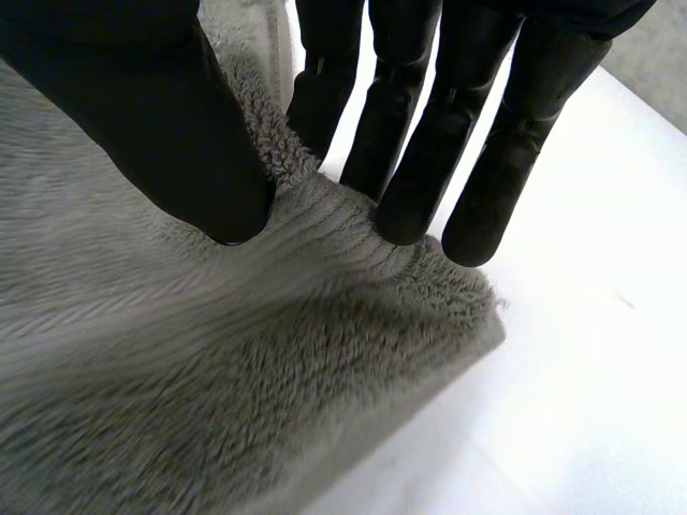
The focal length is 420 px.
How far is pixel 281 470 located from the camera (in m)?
0.124

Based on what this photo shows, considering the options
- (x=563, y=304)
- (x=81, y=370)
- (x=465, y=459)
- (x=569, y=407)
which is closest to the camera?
(x=81, y=370)

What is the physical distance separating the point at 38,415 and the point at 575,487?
199 mm

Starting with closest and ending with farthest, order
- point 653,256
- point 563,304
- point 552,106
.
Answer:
point 552,106 < point 563,304 < point 653,256

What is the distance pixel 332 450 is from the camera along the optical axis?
13.6 centimetres

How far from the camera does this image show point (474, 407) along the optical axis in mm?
178

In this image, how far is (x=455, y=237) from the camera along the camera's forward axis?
0.117 meters

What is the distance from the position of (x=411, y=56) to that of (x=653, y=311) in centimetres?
24.4

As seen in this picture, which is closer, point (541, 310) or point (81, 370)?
point (81, 370)

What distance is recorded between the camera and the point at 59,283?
134 mm

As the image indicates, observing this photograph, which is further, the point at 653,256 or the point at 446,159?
the point at 653,256

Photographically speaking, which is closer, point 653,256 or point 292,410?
point 292,410

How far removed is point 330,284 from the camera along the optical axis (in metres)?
0.148

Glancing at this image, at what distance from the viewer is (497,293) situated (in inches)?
8.80

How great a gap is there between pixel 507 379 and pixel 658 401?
99 mm

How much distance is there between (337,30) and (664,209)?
360 millimetres

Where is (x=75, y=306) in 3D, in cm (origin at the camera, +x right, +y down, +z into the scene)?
(-8.3, 1.6, 13.2)

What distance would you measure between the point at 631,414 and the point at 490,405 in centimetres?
8.7

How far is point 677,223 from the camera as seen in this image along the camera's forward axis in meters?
0.350

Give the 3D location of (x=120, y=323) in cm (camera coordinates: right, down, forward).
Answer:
(-6.9, 2.2, 13.3)

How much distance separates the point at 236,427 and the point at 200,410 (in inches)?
0.48

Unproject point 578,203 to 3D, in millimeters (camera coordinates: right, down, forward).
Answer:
(172, -37, 304)

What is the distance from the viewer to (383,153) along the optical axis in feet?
0.447
